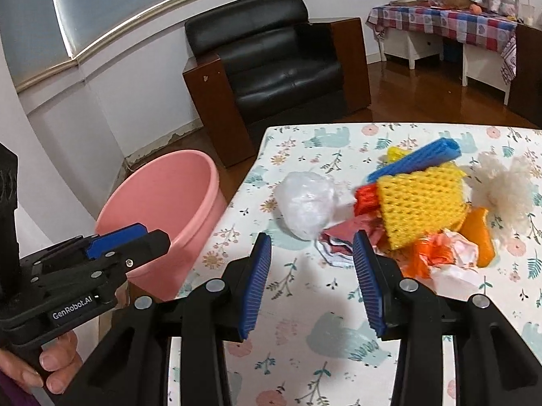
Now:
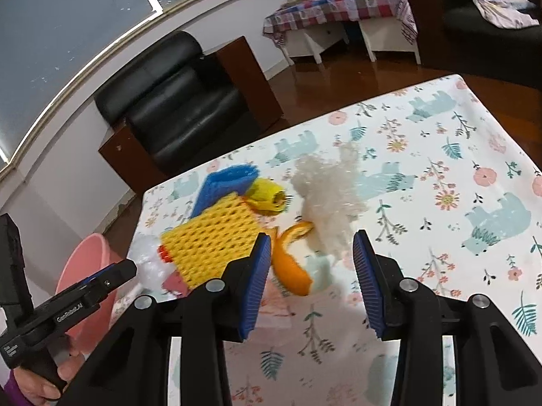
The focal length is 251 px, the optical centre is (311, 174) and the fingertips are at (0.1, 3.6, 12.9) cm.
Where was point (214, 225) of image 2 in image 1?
[432, 185]
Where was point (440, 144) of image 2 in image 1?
out of view
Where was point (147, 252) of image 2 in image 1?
[315, 190]
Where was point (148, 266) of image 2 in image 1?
[307, 206]
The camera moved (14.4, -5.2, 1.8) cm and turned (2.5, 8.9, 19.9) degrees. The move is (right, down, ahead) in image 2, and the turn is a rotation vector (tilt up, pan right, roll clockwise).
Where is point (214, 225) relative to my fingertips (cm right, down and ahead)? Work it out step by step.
Same point in image 1: (432, 185)
Lens distortion: too large to triangulate
Depth ≈ 18.2 cm
Right of the camera ≈ -7.6 cm
Down from the camera ≈ 4.0 cm
From the fingertips = (right, down, depth) − fingertips = (-7.6, 4.0, 18.2) − (0.1, 3.6, 12.9) = (-7.7, 0.4, 5.3) cm
Would closing now pinch that exact spot? no
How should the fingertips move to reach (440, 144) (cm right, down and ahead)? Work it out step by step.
Same point in image 1: out of view, so can't triangulate
Depth ≈ 22.3 cm
Right of the camera ≈ 12.8 cm
Down from the camera ≈ -2.9 cm
From the fingertips = (right, down, depth) − fingertips = (12.8, -2.9, 22.3) − (0.1, 3.6, 12.9) = (12.7, -6.5, 9.4) cm
Would closing now pinch that exact spot? no
